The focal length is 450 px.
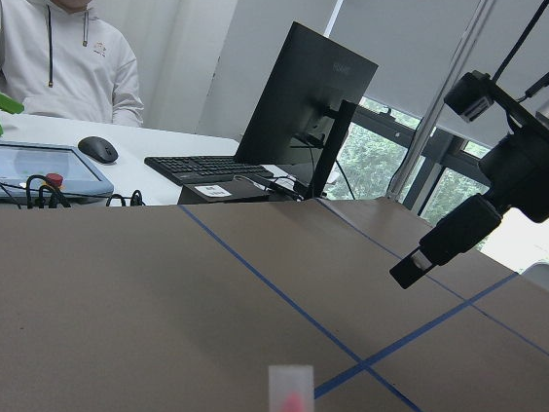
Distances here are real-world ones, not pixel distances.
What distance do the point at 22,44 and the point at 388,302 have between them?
1.462m

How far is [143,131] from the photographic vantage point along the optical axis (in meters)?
1.426

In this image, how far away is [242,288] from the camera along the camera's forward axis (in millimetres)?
597

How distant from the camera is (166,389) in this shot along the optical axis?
39.7cm

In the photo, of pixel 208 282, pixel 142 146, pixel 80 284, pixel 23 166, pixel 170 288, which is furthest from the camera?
pixel 142 146

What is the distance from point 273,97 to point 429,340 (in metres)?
0.578

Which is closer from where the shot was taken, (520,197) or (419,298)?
(520,197)

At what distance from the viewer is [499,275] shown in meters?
1.076

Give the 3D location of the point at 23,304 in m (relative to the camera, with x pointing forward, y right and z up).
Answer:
(0.422, -0.239, -0.094)

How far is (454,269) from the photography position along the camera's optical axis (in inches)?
38.97

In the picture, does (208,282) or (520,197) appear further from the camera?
(208,282)

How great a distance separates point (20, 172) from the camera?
82.3 centimetres

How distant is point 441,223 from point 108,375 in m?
0.308

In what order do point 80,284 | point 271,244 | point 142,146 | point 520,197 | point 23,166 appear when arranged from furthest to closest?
point 142,146, point 23,166, point 271,244, point 80,284, point 520,197

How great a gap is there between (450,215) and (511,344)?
51.7 centimetres

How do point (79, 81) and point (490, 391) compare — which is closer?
point (490, 391)

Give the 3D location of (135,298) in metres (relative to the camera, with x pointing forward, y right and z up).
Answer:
(0.494, -0.154, -0.102)

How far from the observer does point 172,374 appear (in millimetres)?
415

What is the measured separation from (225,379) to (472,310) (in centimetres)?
55.8

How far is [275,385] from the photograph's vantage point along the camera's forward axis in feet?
0.525

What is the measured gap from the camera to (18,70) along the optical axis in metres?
1.480

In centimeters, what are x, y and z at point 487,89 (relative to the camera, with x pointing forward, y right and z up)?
(37.5, 17.3, 9.5)

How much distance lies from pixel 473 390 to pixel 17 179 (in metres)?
0.792
